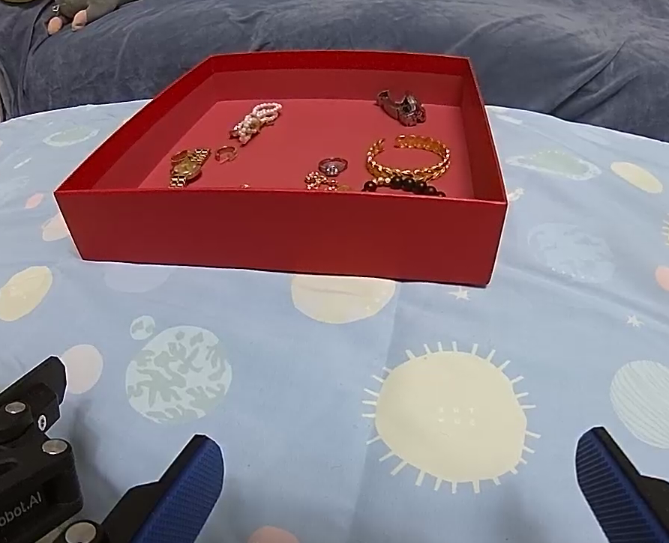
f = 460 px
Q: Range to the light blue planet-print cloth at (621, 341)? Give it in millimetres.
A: 191 mm
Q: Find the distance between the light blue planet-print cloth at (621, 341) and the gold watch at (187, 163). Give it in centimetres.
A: 30.1 cm
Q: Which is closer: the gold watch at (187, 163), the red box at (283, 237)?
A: The red box
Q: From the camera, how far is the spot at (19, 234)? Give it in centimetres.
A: 28.6 cm
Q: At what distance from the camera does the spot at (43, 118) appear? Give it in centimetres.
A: 47.1 cm
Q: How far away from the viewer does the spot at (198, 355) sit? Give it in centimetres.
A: 20.1 cm
